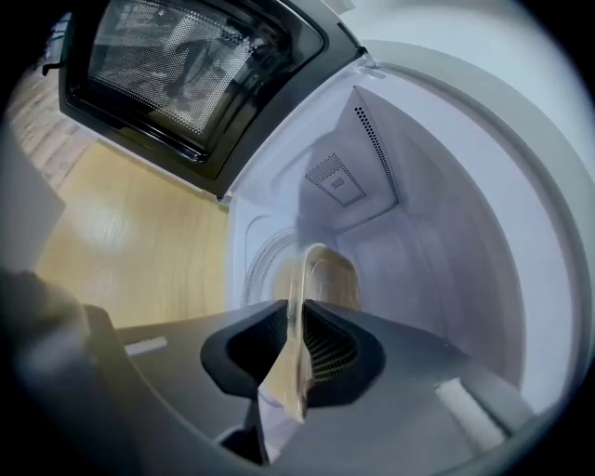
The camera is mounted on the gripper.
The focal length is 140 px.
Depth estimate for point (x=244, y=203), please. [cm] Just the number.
19.0
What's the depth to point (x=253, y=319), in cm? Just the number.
7.2
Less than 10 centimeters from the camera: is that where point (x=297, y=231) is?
Nope.
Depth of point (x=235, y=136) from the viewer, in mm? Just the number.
122
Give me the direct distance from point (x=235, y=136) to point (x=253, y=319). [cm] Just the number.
16.5
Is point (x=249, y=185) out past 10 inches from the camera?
Nope.
